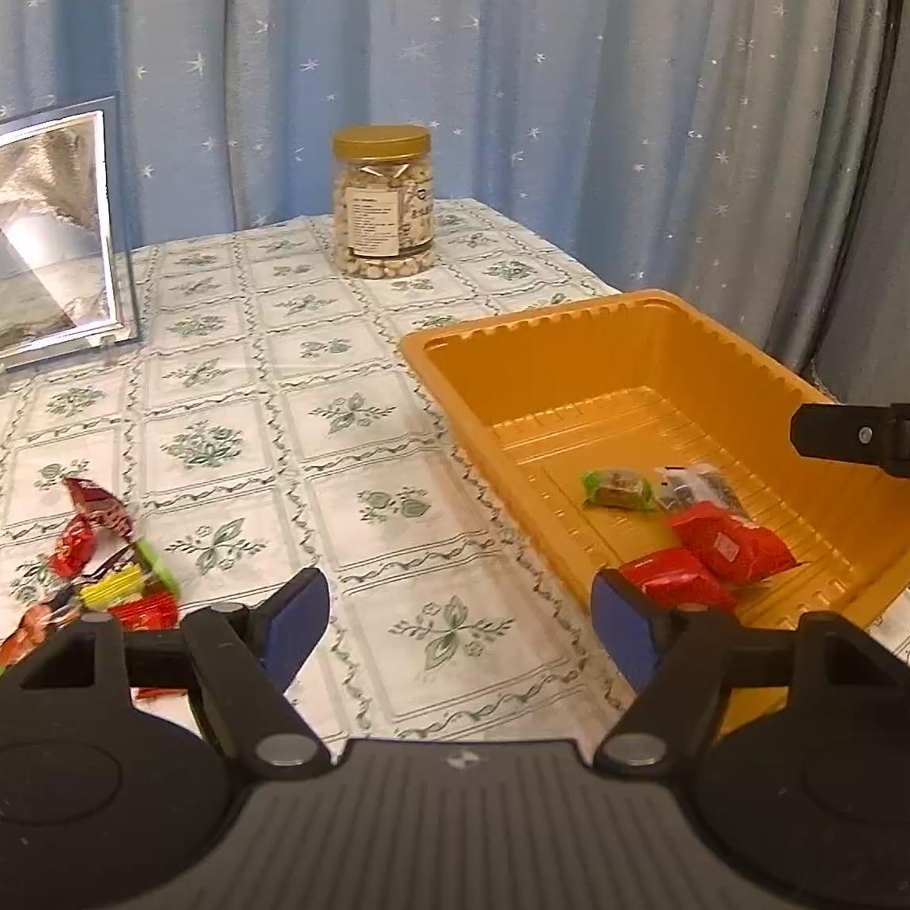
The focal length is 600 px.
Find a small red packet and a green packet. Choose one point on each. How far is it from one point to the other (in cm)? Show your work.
Small red packet: pixel (740, 551), depth: about 23.9 cm
Green packet: pixel (621, 489), depth: about 31.3 cm
Difference across the image: about 4.2 cm
Depth difference = 31.3 - 23.9 = 7.4 cm
Distance = sqrt(difference across the image^2 + depth difference^2) = sqrt(4.2^2 + 7.4^2) = 8.5 cm
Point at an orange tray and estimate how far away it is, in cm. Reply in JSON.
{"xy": [550, 396], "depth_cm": 38.9}
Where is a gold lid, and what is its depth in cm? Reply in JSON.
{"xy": [359, 141], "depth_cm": 48.7}
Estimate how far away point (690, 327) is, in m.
0.384
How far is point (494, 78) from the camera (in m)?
0.773
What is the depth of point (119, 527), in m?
0.279
